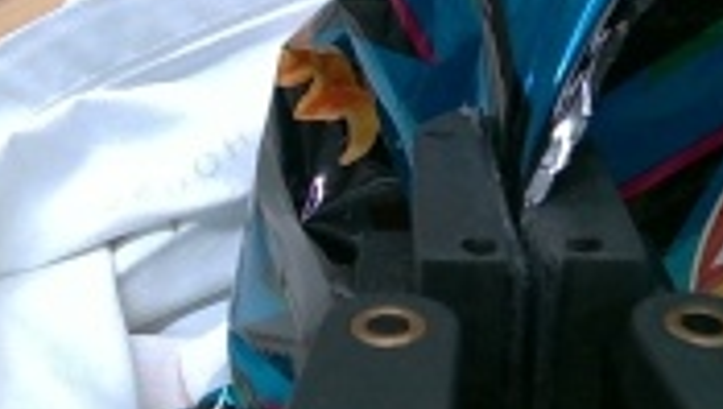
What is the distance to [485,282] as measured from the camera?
0.081 meters

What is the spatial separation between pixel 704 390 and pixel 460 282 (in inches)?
0.93

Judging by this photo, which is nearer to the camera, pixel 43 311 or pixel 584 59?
pixel 584 59

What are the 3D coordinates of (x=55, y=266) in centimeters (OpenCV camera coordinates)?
(-9.2, 1.8, 27.6)

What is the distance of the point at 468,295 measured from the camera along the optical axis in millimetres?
81

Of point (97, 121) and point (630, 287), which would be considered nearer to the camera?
point (630, 287)

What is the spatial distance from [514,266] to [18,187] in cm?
22.0

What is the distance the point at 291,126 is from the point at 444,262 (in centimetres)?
8.4

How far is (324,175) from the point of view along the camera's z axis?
149 millimetres

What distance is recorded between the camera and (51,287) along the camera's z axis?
10.68 inches

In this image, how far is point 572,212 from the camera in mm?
88

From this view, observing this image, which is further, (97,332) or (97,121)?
(97,121)

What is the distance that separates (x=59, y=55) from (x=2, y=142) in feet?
0.109

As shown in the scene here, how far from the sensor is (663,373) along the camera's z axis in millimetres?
67

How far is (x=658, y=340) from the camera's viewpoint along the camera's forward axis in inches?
2.77

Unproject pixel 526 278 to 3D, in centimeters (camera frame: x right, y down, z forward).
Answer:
(1.5, 0.7, 8.4)

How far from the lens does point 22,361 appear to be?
0.256m

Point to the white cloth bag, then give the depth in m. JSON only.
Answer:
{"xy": [2, 258], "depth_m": 0.268}
